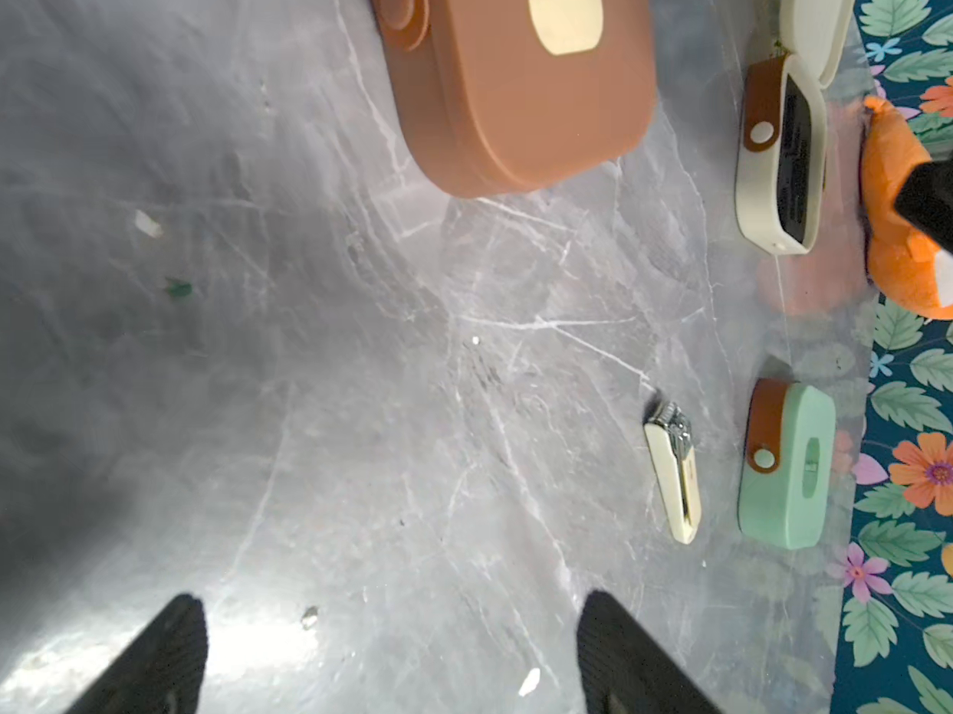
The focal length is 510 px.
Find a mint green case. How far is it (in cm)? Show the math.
Position in the image: (782, 498)
Edge pixels: (776, 545), (800, 384)
Size in the image = sqrt((800 - 776)^2 + (545 - 384)^2) = 163 px
Physical size ≈ 10.2 cm
Distance from the camera = focal length * physical size / size in the image = 510 * 10.2 / 163 = 31.9 cm
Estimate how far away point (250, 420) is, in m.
0.126
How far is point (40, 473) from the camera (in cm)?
9.9
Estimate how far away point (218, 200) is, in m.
0.118
